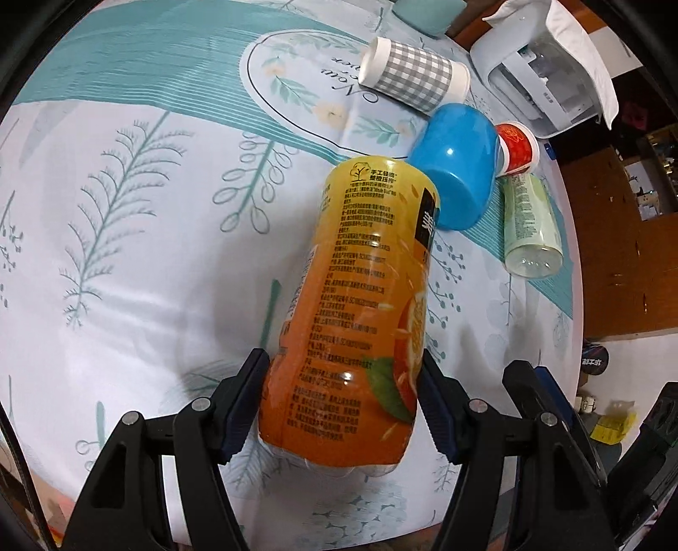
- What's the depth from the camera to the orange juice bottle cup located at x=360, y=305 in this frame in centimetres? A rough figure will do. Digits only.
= 8
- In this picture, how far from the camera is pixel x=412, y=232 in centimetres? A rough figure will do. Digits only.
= 10
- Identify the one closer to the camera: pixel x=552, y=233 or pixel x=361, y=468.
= pixel x=361, y=468
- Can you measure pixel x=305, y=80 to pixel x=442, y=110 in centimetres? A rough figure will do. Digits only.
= 12
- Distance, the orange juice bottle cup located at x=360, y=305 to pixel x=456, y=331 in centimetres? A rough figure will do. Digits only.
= 14
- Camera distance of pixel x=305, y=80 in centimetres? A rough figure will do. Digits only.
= 16
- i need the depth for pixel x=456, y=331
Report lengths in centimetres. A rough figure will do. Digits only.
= 19
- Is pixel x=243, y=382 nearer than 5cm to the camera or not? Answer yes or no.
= No.
